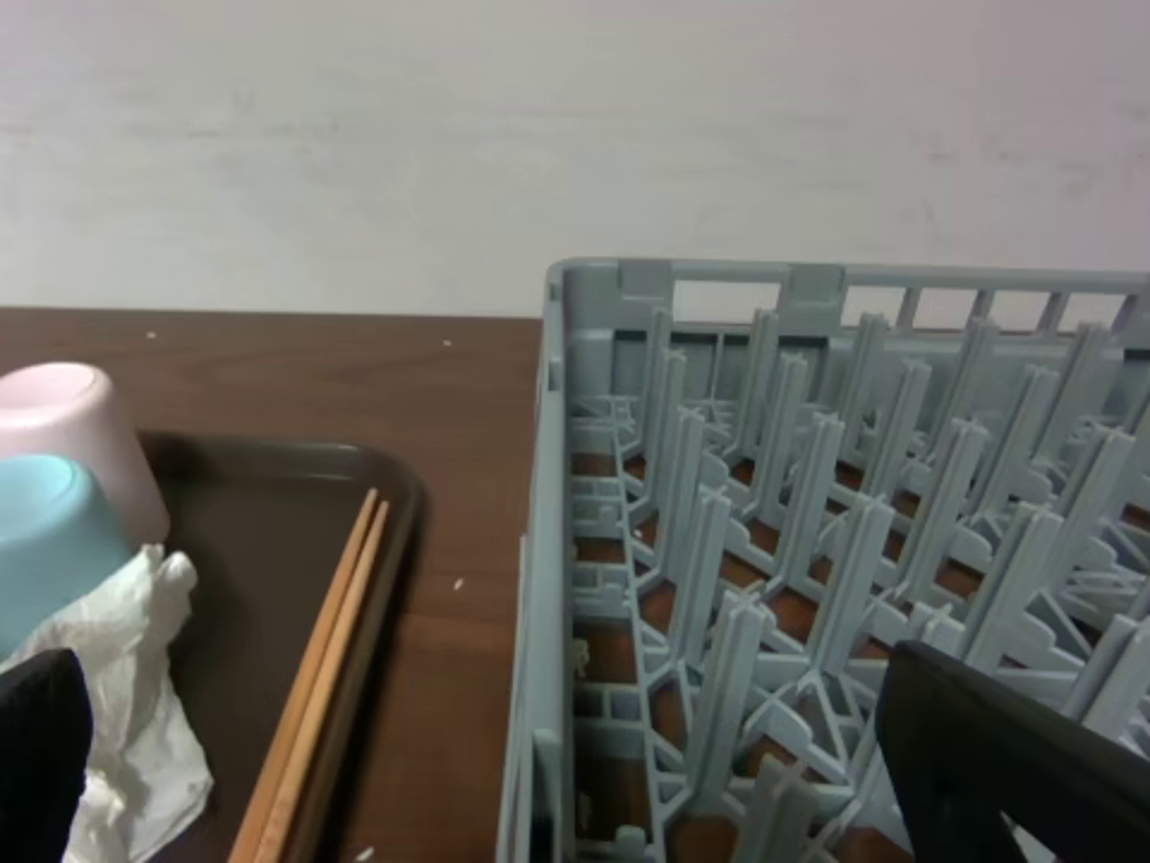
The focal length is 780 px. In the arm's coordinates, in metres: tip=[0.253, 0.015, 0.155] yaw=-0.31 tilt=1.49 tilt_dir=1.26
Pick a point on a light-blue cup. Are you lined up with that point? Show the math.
Light-blue cup: at (20, 530)
Spot straight below the gripper: below the picture
Error right in the picture ≈ -0.152 m
Error up in the picture ≈ 0.134 m
Picture right, in the arm's axes = (cos(yaw), sin(yaw)) = (cos(-0.31), sin(-0.31)) = (0.952, -0.305)
Picture up, in the arm's axes = (-sin(yaw), cos(yaw)) = (0.305, 0.952)
Move = error right * picture right + error up * picture up = -0.152 * (0.952, -0.305) + 0.134 * (0.305, 0.952) = (-0.104, 0.174) m
New position = tip + move = (0.253, 0.015) + (-0.104, 0.174) = (0.149, 0.189) m
Length of the move = sqrt((-0.104)^2 + 0.174^2) = 0.203 m
Lined up (within 0.02 m)? 0.203 >= 0.02, so no
